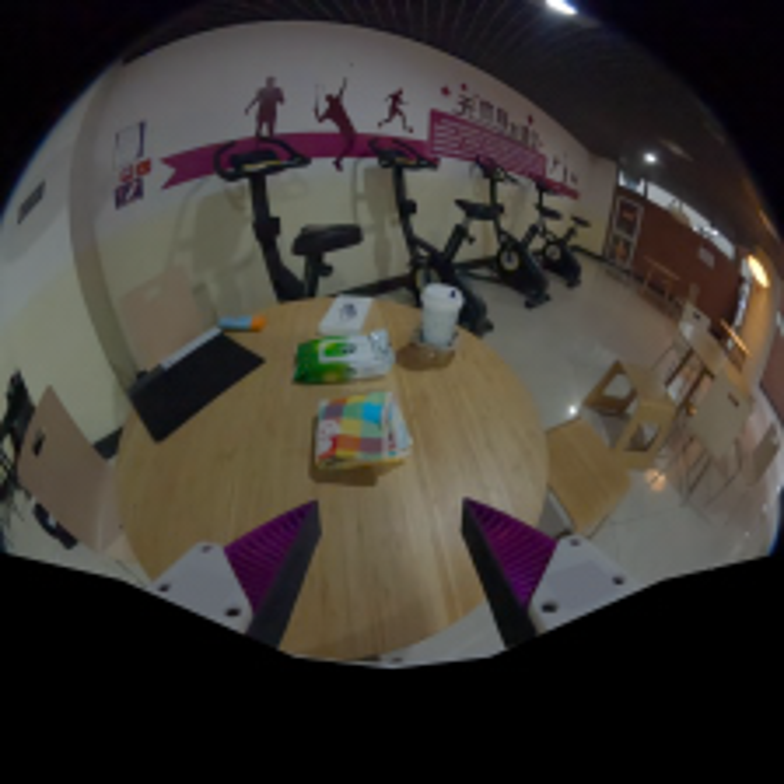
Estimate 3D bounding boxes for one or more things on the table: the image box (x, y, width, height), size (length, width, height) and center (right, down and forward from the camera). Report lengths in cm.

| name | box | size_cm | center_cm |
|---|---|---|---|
| colorful plaid cloth | [315, 392, 98, 77] | [15.0, 11.8, 5.7] | [-4.7, 6.7, 49.3] |

